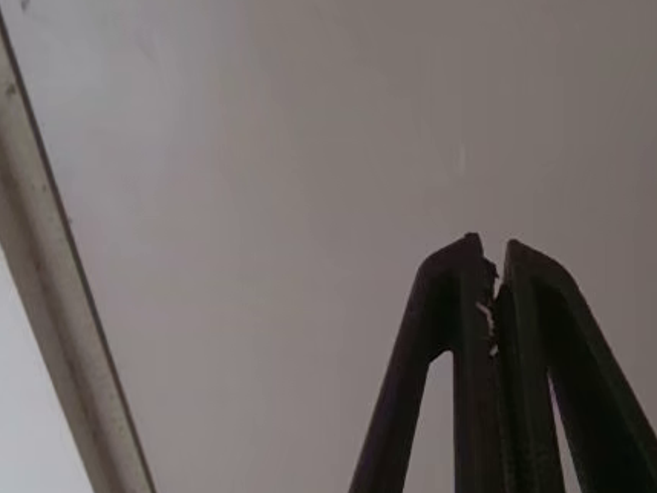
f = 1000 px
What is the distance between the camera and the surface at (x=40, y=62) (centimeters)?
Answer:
Approx. 60.1 centimeters
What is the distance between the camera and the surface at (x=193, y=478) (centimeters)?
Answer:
Approx. 81.1 centimeters
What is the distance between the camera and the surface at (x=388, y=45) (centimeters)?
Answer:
Approx. 57.8 centimeters
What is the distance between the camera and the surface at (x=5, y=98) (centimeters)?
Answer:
Approx. 61.9 centimeters
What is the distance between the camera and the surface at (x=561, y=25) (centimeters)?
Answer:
Approx. 56.3 centimeters
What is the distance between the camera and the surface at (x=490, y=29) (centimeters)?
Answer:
Approx. 56.9 centimeters
